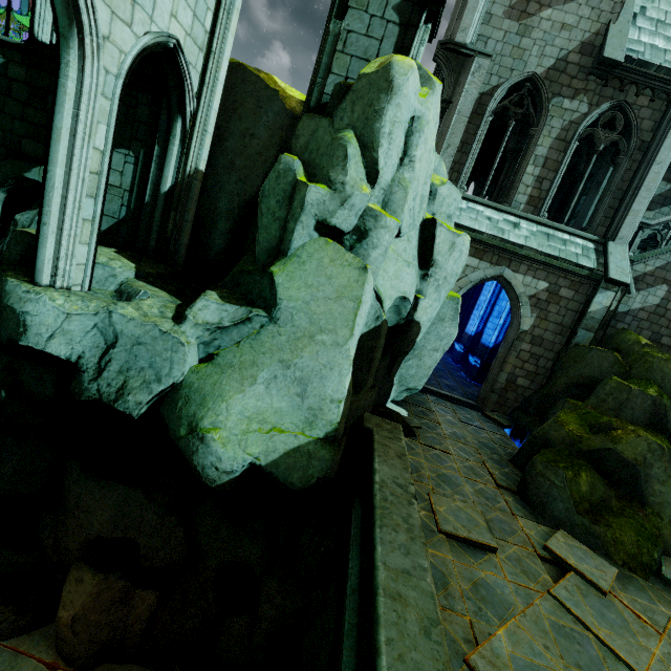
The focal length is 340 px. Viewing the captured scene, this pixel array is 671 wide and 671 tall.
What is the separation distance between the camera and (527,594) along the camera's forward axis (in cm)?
525

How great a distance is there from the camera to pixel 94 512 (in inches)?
307

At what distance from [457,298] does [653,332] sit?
984 cm

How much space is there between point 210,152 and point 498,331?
14690mm

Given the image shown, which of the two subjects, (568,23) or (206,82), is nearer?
(206,82)

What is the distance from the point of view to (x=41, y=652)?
329 inches

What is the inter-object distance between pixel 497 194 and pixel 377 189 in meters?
11.4

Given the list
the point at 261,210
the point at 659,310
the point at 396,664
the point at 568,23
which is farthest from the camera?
the point at 659,310

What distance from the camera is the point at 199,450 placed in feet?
18.6

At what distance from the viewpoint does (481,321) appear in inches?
777

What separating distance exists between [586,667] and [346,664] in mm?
3261

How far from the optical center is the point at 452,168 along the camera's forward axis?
41.1ft

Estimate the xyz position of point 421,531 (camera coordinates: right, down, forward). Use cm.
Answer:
(122, 276, 474)

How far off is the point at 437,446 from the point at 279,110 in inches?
387

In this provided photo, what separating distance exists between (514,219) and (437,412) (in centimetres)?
763

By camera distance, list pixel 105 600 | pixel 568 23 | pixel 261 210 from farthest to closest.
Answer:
pixel 568 23 > pixel 105 600 > pixel 261 210

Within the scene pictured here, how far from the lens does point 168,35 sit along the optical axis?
253 inches

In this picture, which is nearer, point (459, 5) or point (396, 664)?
point (396, 664)

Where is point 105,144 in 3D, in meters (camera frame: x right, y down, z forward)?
(-4.09, -3.40, 5.96)

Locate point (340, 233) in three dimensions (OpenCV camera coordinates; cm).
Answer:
(9, -201, 661)

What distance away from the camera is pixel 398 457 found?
21.2ft

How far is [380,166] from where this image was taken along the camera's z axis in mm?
6328
